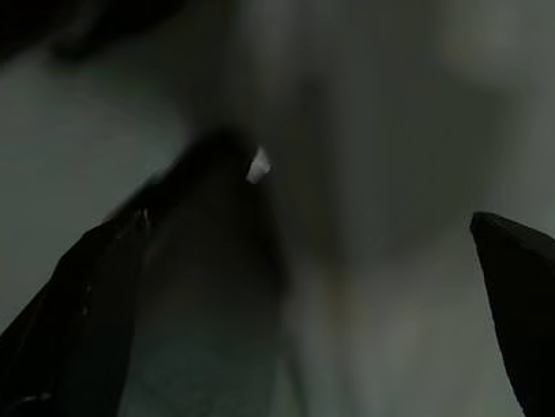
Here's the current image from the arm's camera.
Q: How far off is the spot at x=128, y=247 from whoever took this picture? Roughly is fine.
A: Roughly 0.10 m from the viewpoint.
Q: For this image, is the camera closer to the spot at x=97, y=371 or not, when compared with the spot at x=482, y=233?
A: yep
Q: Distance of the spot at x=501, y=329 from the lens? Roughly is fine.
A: Estimated at 0.10 m.
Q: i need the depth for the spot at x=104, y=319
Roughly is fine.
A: It's about 0.09 m away.
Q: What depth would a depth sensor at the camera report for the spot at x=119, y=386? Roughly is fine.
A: Somewhere near 0.09 m.
